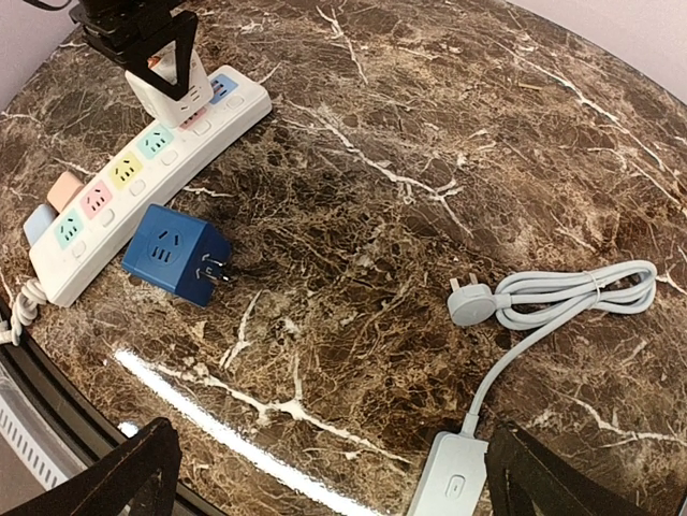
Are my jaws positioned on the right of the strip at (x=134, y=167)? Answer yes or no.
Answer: Yes.
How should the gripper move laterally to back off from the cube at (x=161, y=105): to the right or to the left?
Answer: right
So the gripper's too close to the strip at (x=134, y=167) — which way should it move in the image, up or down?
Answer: down
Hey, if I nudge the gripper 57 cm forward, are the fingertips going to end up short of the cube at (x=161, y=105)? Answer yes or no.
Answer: No.
